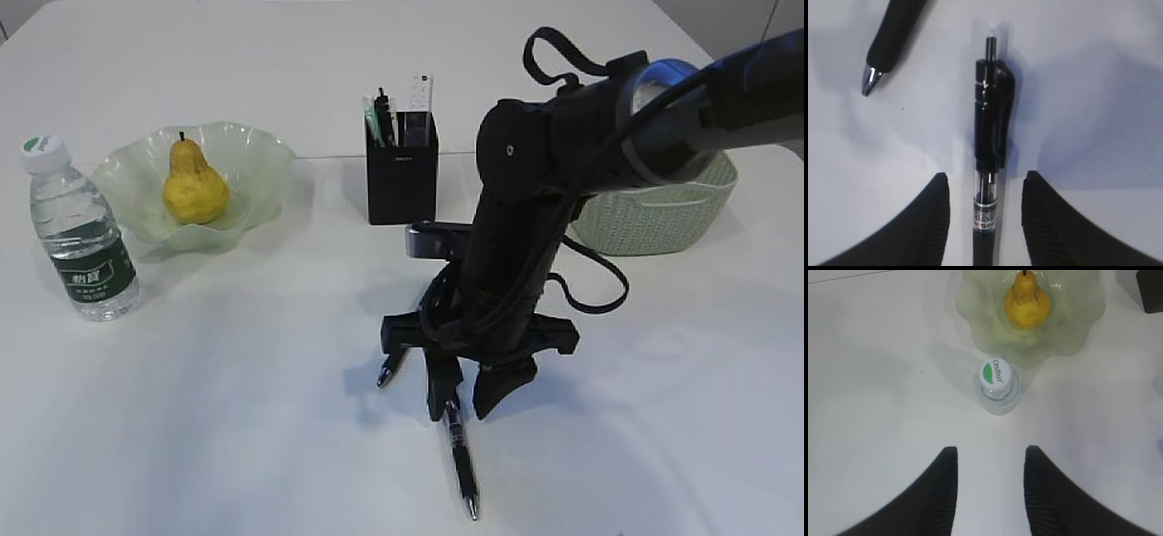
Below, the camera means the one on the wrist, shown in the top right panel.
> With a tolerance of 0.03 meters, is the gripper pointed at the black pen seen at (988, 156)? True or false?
true
